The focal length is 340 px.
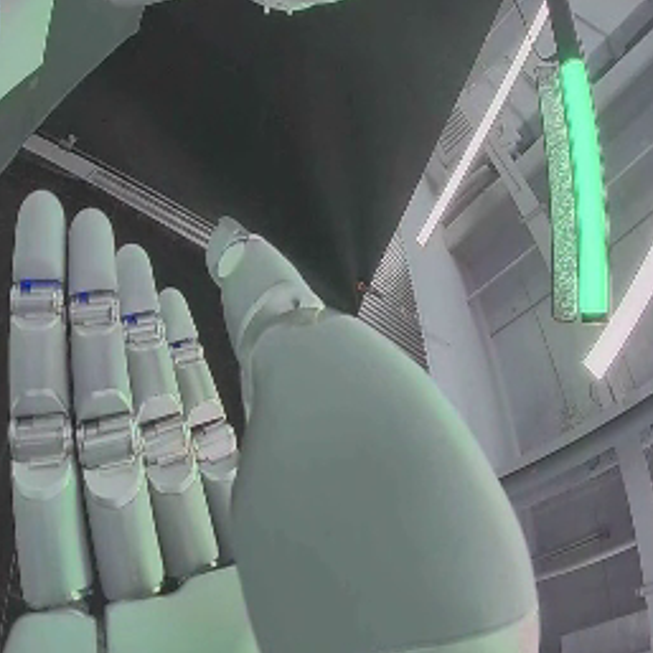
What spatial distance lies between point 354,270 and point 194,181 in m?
0.743

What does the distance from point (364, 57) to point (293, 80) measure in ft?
0.880

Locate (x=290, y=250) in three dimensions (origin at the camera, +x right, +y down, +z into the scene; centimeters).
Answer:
(-13.3, -23.4, 129.3)

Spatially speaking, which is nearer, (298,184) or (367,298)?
(298,184)

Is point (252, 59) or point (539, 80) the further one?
point (252, 59)

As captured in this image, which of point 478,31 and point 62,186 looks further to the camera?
point 478,31

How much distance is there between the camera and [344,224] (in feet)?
4.511

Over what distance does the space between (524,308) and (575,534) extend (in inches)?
54.84

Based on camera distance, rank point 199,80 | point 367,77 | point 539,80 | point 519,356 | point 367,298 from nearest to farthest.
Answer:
point 539,80 < point 199,80 < point 367,77 < point 367,298 < point 519,356

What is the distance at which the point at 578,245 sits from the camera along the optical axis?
19.87 inches

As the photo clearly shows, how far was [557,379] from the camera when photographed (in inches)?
89.14

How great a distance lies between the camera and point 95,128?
2.683ft

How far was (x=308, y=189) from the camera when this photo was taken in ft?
4.080

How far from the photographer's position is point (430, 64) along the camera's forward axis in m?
1.182

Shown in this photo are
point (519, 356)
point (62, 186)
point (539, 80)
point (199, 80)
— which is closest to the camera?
point (539, 80)

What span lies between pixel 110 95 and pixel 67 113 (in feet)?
0.451

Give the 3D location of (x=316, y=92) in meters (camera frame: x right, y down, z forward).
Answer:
(-0.021, -0.644, 1.085)

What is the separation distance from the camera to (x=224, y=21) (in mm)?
862

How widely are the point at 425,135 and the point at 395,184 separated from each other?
0.211m

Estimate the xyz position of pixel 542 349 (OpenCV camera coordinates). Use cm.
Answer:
(165.9, 11.4, 236.4)

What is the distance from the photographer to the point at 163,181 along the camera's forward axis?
3.246 ft

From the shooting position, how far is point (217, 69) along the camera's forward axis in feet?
3.038

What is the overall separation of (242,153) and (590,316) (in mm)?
1037
